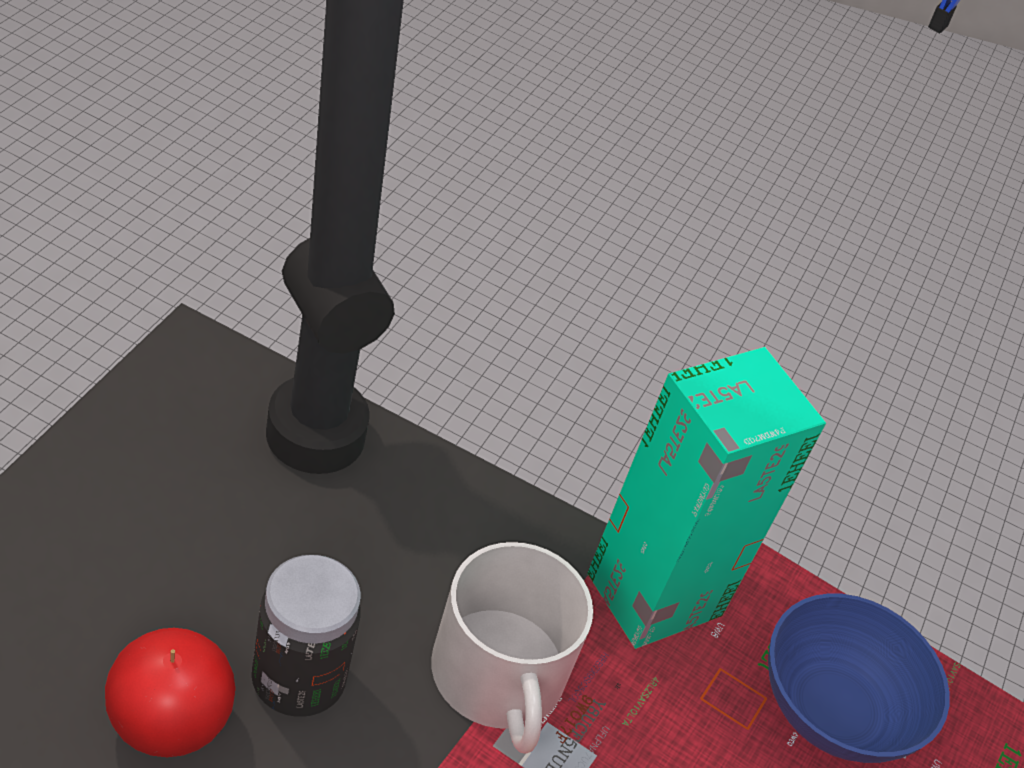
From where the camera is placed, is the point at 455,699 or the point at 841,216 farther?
the point at 841,216

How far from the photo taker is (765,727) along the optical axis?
97.5 cm

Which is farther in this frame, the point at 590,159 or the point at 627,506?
the point at 590,159

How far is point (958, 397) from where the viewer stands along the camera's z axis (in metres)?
2.305

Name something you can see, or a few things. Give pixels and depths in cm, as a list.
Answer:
- jar (306, 635): 84.6 cm
- box (702, 493): 87.9 cm

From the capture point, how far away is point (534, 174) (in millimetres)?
2473

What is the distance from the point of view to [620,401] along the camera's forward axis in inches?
84.68

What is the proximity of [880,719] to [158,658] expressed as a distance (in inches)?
19.02

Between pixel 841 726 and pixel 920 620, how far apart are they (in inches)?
41.66

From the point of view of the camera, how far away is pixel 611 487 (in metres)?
2.034

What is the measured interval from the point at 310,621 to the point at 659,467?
236 millimetres

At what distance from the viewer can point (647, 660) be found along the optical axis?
993mm

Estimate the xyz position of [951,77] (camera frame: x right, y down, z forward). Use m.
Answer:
(0.890, -0.620, 2.955)

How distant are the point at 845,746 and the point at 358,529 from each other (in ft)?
1.170

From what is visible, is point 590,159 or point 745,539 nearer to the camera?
point 745,539

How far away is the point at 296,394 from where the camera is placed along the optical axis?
101.8cm

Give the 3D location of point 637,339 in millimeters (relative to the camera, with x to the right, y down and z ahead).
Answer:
(193, -69, 2248)

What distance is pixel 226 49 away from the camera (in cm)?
253.8
